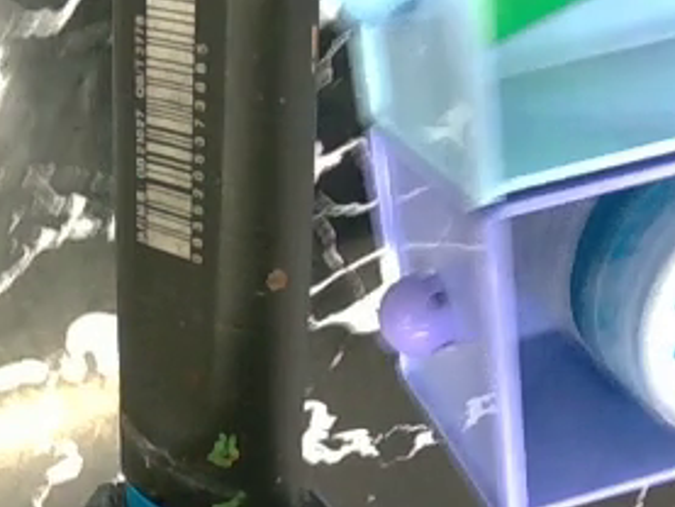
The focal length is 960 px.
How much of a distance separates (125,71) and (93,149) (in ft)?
0.408

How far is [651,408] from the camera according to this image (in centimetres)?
21.0

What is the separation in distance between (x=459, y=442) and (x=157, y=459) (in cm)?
12.4

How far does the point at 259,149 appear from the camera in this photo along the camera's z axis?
111mm

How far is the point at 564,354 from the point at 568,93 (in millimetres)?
68

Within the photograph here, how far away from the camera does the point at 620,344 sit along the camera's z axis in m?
0.208

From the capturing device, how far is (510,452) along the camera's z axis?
199mm

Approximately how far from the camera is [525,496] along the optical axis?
0.672 feet

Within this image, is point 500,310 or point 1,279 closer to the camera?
point 500,310

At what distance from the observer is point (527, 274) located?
0.265 m

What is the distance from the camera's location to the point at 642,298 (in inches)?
7.86

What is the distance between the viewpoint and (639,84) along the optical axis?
0.229 m

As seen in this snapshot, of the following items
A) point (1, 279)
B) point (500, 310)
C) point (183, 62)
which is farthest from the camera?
point (1, 279)

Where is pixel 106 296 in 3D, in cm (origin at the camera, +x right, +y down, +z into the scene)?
(-6.1, 1.1, 24.6)

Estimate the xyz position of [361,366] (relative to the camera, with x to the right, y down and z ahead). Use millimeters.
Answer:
(6, 32, 272)

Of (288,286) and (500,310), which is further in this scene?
(500,310)

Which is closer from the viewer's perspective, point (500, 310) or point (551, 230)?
point (500, 310)

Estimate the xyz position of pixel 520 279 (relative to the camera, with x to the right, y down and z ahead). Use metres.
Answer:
(0.049, 0.008, 0.266)

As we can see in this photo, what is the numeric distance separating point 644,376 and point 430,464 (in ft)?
0.321

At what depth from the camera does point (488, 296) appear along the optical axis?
18.7 cm

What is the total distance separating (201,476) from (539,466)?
121mm

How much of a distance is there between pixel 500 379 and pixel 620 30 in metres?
0.106

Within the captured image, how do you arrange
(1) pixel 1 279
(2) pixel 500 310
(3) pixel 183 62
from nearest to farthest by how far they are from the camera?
(3) pixel 183 62, (2) pixel 500 310, (1) pixel 1 279
